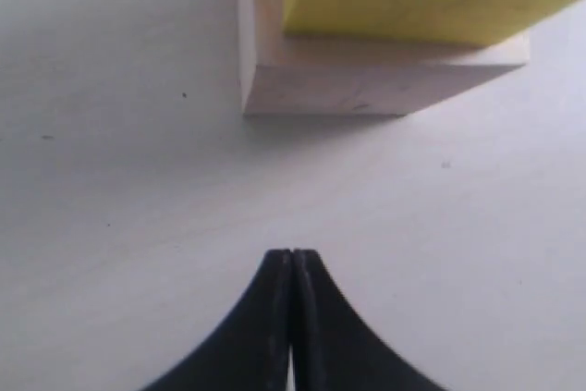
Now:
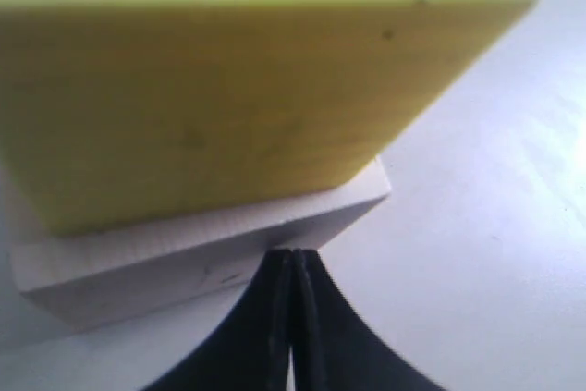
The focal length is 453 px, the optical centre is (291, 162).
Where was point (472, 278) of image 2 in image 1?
[578, 17]
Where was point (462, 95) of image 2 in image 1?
out of view
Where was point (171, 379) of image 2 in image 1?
on the gripper
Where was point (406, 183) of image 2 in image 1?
out of view
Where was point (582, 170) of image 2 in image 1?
out of view
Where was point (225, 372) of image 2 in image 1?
on the gripper
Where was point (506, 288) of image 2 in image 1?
out of view
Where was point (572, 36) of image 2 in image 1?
out of view
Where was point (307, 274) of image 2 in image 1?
on the gripper
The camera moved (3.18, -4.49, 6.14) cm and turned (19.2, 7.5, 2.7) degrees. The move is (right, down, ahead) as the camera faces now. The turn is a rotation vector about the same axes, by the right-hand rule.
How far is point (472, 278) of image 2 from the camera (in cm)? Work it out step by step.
Same point in image 1: (578, 17)
Lens distortion: small
Corrected for the turn = (578, 17) rotated by (-19.2, -7.5, -2.7) degrees = (486, 167)
Shift in y = 167 - 278 = -111 px
Pixels from centre = 167 - 162 = 5 px
Depth = (focal length * move down - pixels from centre * move ahead) / shift = (453 * (-4.49) - 5 * 6.14) / (-111) = (-2033.97 - 30.7) / (-111) = -2064.67 / (-111) = 18.6 cm
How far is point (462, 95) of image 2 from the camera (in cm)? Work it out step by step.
Same point in image 1: out of view, so can't triangulate
Depth: about 23.6 cm
